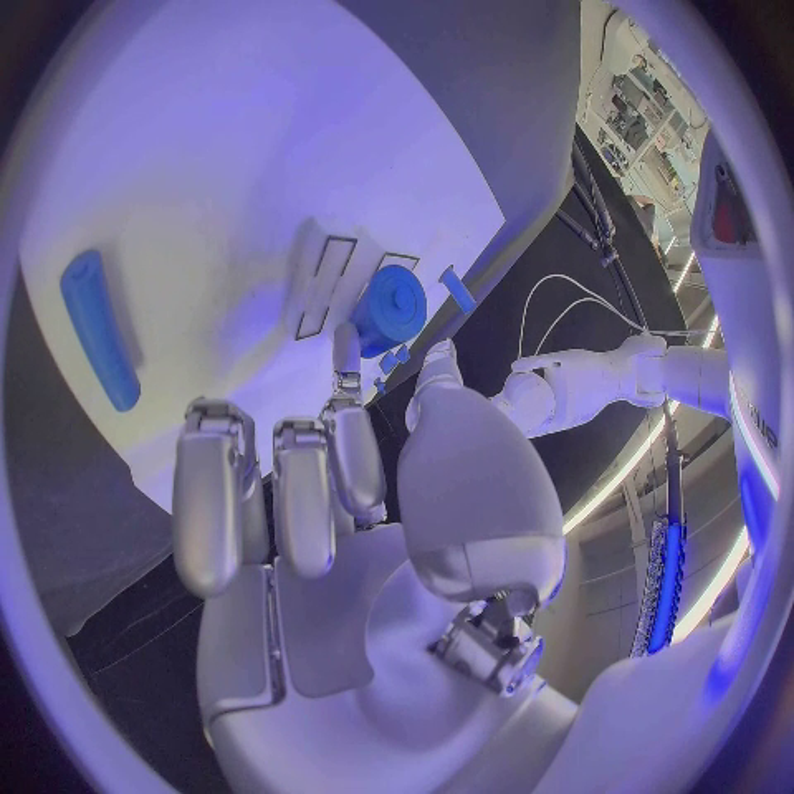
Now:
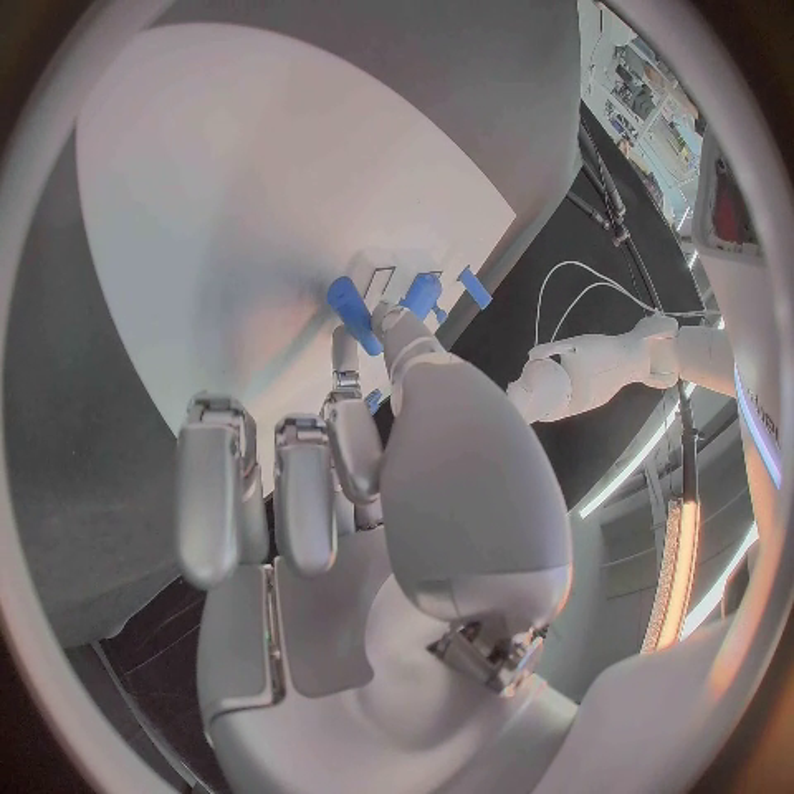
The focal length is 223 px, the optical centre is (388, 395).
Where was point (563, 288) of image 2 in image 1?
[549, 301]
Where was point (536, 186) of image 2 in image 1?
[528, 191]
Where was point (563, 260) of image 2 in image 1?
[550, 273]
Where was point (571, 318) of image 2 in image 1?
[556, 332]
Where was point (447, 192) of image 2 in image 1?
[430, 171]
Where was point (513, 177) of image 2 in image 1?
[505, 174]
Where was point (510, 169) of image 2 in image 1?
[502, 163]
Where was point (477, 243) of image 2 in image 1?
[463, 243]
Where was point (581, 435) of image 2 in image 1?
[562, 451]
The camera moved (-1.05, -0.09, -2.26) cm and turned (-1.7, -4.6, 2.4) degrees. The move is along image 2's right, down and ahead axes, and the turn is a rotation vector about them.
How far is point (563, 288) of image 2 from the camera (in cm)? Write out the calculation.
Match in image 1: (549, 301)
Lens distortion: too large to triangulate
Estimated depth ≈ 52.8 cm
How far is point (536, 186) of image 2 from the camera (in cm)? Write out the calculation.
Match in image 1: (528, 191)
Lens distortion: too large to triangulate
Estimated depth ≈ 21.9 cm
